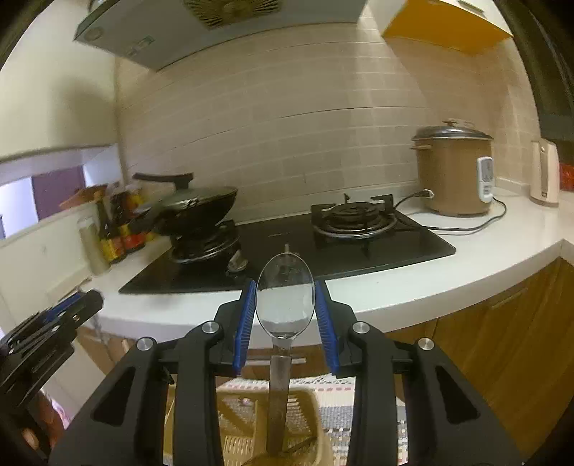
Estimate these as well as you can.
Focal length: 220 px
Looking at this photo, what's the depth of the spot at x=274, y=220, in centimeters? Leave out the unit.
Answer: 73
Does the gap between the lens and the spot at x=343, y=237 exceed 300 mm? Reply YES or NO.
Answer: YES
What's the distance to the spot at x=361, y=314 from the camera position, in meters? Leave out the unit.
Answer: 0.25
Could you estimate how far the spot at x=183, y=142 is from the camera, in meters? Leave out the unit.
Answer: 0.77
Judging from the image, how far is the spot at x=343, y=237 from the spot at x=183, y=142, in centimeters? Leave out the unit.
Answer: 72
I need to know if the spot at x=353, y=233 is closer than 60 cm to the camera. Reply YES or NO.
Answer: YES
